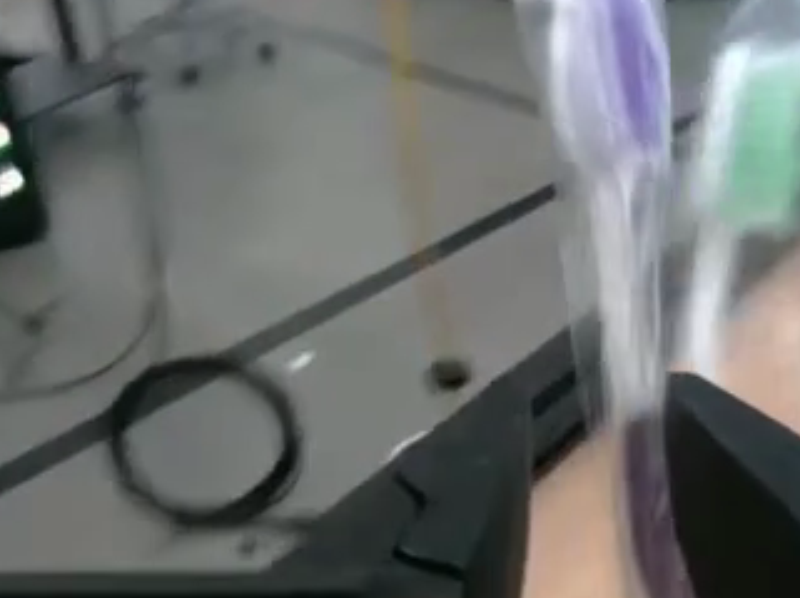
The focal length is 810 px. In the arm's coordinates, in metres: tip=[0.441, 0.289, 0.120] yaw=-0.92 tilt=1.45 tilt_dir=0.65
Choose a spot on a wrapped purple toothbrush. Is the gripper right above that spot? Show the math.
Wrapped purple toothbrush: pixel (616, 78)
Spot straight below the gripper: (592, 400)
Error right in the picture: about 0.003 m
Error up in the picture: about 0.018 m
Picture right, in the arm's axes = (cos(yaw), sin(yaw)) = (cos(-0.92), sin(-0.92)) = (0.606, -0.796)
Picture up, in the arm's axes = (-sin(yaw), cos(yaw)) = (0.796, 0.606)
Move = error right * picture right + error up * picture up = 0.003 * (0.606, -0.796) + 0.018 * (0.796, 0.606) = (0.016, 0.009) m
Target = tip + move = (0.441, 0.289) + (0.016, 0.009) = (0.457, 0.298) m
Distance to move = sqrt(0.016^2 + 0.009^2) = 0.018 m
Lined up (within 0.02 m)? 0.018 < 0.02, so yes
